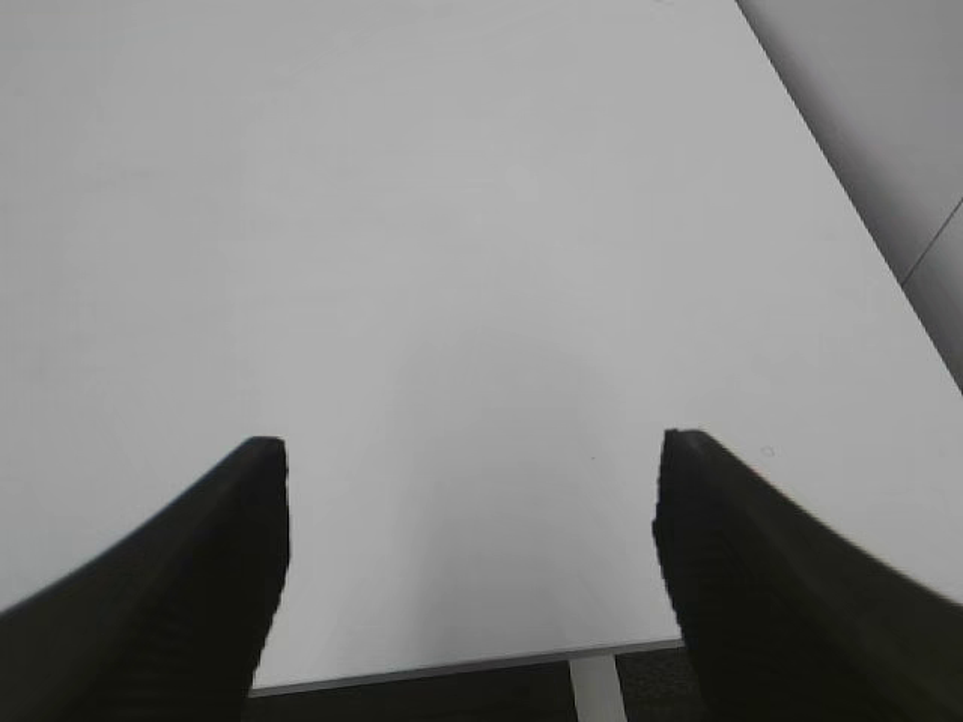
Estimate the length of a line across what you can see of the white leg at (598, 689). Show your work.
True span ≈ 2.1 cm
Edge pixels: (573, 694), (619, 686)
Span in pixels = √((619 − 573)² + (694 − 686)²) = 47 px
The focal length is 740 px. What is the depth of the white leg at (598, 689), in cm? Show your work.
Depth = focal length × true span ÷ span in pixels = 740 × 2.1 ÷ 47 = 33.1 cm
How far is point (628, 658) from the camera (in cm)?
33.8
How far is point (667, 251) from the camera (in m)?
0.464
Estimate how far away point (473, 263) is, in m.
0.452
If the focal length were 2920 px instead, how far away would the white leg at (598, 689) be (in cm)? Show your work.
Depth = focal length × true span ÷ span in pixels = 2920 × 2.1 ÷ 47 = 130.5 cm
